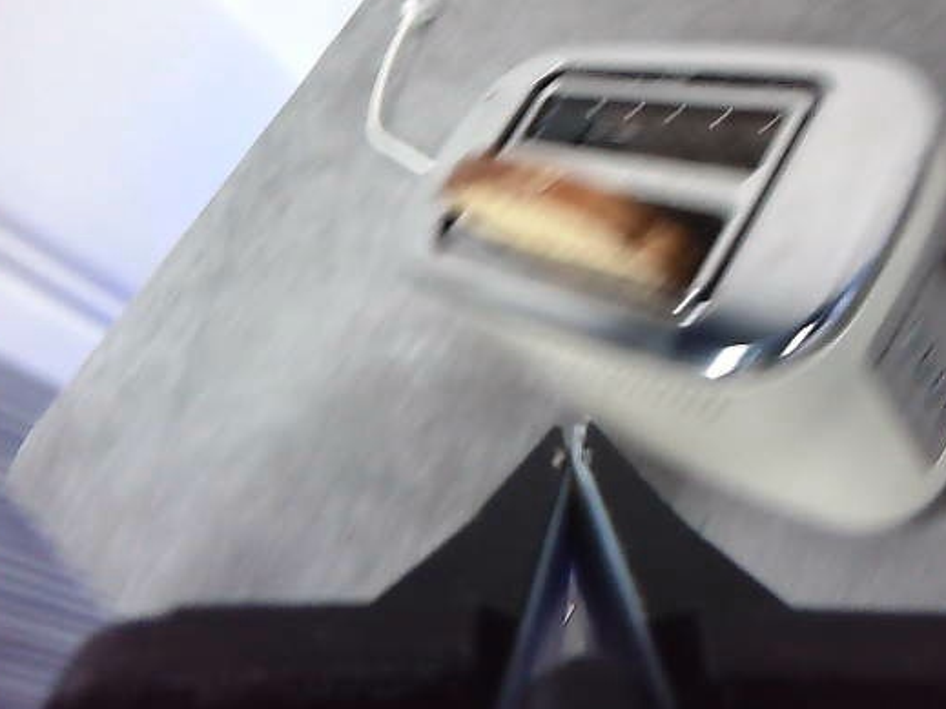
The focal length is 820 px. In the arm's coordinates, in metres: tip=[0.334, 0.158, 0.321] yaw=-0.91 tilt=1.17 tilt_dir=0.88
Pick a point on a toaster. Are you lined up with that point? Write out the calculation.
Toaster: pixel (817, 374)
Spot straight below the gripper: below the picture
Offset right in the picture ≈ 0.023 m
Offset up in the picture ≈ 0.105 m
Picture right, in the arm's axes = (cos(yaw), sin(yaw)) = (cos(-0.91), sin(-0.91)) = (0.614, -0.790)
Picture up, in the arm's axes = (-sin(yaw), cos(yaw)) = (0.790, 0.614)
Move = offset right * picture right + offset up * picture up = 0.023 * (0.614, -0.790) + 0.105 * (0.790, 0.614) = (0.097, 0.046) m
New position = tip + move = (0.334, 0.158) + (0.097, 0.046) = (0.431, 0.204) m
Length of the move = sqrt(0.097^2 + 0.046^2) = 0.107 m
Lined up (within 0.02 m)? 0.107 >= 0.02, so no
